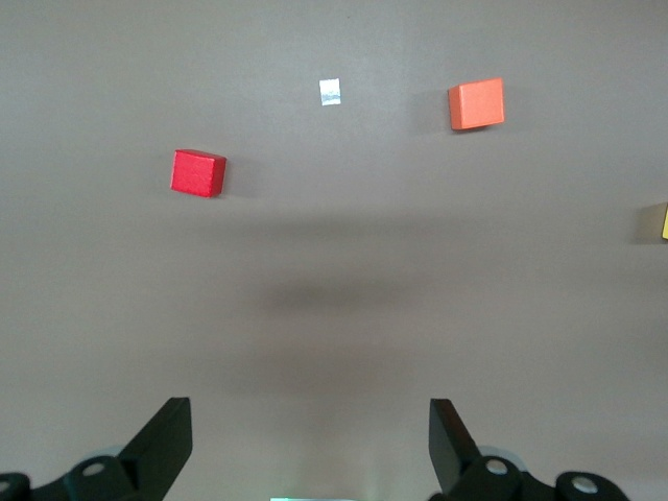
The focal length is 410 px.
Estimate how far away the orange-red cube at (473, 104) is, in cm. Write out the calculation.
True span ≈ 6.2 cm
Opposite edges: (449, 109), (503, 100)
Apparent span = √((503 - 449)² + (109 - 100)²) = 55 px
Distance = focal length × true span / apparent span = 410 × 6.2 / 55 = 46.2 cm
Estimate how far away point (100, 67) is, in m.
0.494
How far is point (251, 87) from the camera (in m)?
0.501
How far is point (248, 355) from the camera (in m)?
0.604
